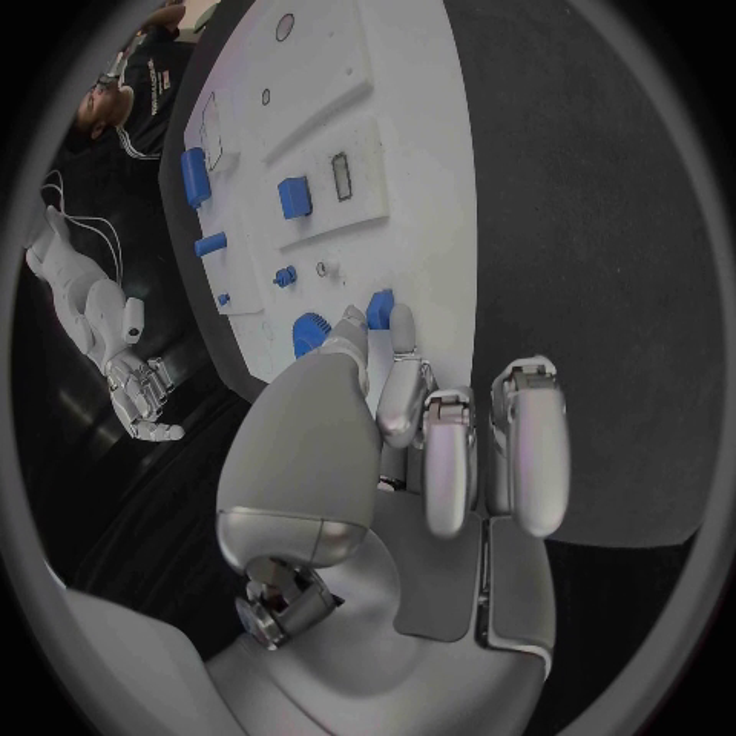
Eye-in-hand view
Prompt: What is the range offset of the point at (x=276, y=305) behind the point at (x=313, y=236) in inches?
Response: ~2.6 inches

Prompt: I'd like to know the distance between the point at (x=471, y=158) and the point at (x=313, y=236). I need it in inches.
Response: ~4.7 inches

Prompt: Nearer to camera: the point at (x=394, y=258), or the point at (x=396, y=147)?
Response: The point at (x=396, y=147)

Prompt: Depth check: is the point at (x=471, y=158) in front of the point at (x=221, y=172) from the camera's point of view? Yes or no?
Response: Yes

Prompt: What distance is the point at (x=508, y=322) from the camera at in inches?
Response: ~4.2 inches

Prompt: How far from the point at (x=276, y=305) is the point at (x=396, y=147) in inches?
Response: ~6.9 inches

